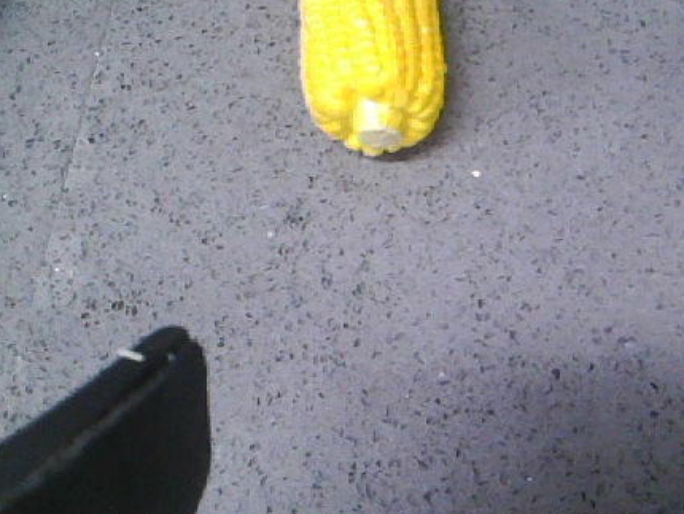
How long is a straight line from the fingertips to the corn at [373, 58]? roughly 15.5 cm
